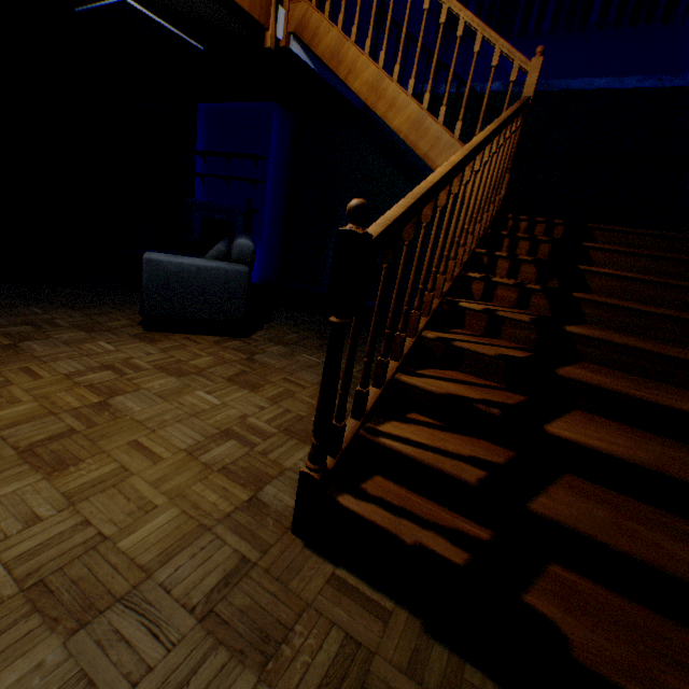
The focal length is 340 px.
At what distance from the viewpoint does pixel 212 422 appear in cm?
211

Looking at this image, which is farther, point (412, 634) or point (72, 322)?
point (72, 322)

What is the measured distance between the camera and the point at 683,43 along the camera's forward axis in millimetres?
3977

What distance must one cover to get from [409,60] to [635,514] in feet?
21.5

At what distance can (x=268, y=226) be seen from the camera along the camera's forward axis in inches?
267

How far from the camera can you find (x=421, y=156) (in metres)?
3.52

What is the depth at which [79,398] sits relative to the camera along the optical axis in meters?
2.11

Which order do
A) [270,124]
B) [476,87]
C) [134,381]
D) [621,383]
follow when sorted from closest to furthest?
[621,383] < [134,381] < [476,87] < [270,124]

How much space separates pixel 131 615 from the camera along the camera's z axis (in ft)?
3.48

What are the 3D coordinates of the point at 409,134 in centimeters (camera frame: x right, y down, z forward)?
(67, -216, 354)

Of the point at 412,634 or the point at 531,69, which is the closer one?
the point at 412,634

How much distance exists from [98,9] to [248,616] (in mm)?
6056

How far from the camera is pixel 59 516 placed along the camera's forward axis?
52.8 inches

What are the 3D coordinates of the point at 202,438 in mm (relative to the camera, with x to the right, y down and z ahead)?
(-799, 531, 1943)

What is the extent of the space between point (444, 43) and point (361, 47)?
142cm

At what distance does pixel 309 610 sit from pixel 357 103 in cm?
660

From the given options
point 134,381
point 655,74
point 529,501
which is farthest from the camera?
point 655,74

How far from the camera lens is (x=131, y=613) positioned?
42.0 inches

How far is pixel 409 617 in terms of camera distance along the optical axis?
1194mm

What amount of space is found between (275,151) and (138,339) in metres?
4.81

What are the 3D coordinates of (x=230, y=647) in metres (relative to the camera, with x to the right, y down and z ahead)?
(-0.34, 0.90, 1.02)

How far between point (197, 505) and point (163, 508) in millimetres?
134

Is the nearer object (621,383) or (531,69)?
(621,383)
